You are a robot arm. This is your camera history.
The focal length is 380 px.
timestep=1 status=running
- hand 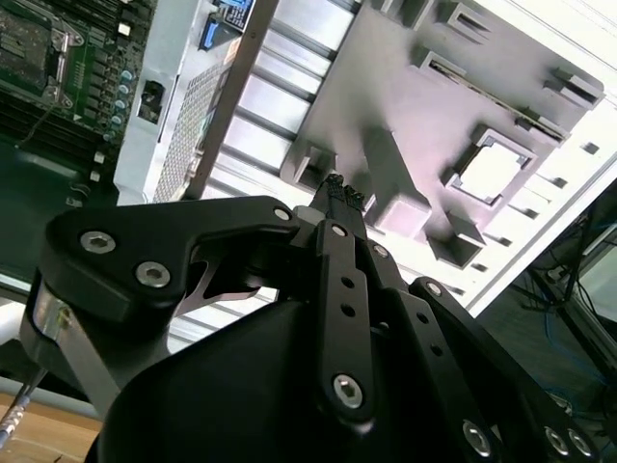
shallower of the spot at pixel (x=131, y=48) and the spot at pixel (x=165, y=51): spot at pixel (x=165, y=51)
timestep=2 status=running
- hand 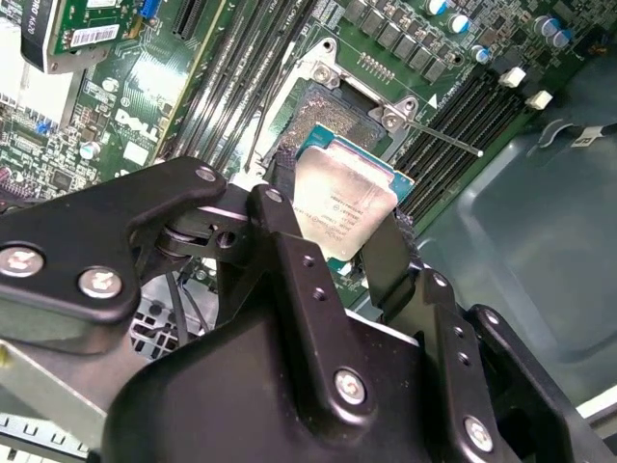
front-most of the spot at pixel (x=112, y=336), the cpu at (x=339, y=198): spot at pixel (x=112, y=336)
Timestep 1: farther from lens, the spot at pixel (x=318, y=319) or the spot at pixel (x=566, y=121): spot at pixel (x=566, y=121)
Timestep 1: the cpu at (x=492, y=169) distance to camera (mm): 347
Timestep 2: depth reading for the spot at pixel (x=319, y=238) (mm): 157
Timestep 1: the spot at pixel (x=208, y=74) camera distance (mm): 242
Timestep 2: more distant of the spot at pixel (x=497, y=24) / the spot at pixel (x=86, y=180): spot at pixel (x=86, y=180)
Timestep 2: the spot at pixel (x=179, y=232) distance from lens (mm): 100
